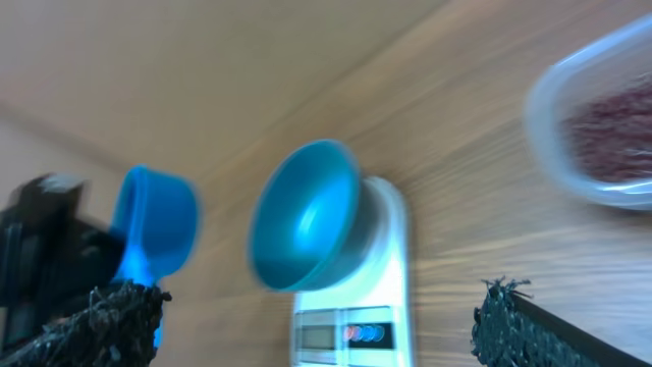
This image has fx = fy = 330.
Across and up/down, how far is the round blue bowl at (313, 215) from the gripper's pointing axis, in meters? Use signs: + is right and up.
(-0.015, -0.142)
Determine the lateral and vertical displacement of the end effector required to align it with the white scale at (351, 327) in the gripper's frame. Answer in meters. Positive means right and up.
(0.028, -0.202)
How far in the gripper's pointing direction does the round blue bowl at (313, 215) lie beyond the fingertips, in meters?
0.294
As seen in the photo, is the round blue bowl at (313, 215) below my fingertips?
no
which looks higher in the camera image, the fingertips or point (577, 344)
the fingertips
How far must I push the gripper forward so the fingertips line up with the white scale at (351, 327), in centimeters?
17.1
